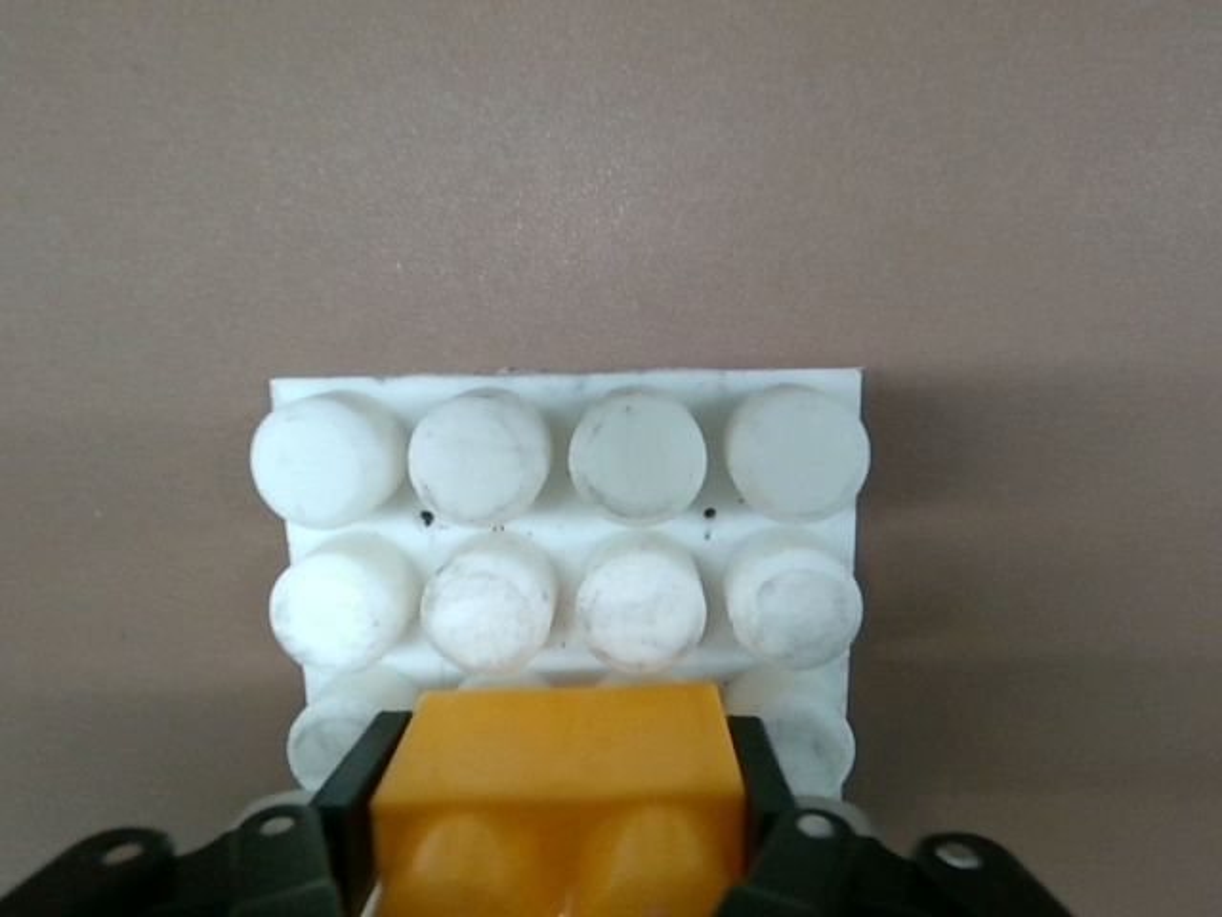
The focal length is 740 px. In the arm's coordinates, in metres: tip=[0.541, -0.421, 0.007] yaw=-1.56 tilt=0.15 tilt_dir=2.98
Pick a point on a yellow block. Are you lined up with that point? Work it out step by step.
Yellow block: at (558, 801)
Spot straight below the gripper: (576, 701)
Offset right in the picture ≈ 0.002 m
Offset up in the picture ≈ 0.022 m, after correcting for the viewing angle (in raw pixels, the point is below the landing spot)
Picture right, in the arm's axes = (cos(yaw), sin(yaw)) = (cos(-1.56), sin(-1.56)) = (0.011, -1.000)
Picture up, in the arm's axes = (-sin(yaw), cos(yaw)) = (1.000, 0.011)
Move = offset right × picture right + offset up × picture up = 0.002 × (0.011, -1.000) + 0.022 × (1.000, 0.011) = (0.022, -0.002) m
Target = tip + move = (0.541, -0.421) + (0.022, -0.002) = (0.563, -0.423) m
Distance to move = √(0.022² + (-0.002)²) = 0.022 m
Lined up (within 0.02 m)? 0.022 ≥ 0.02, so no
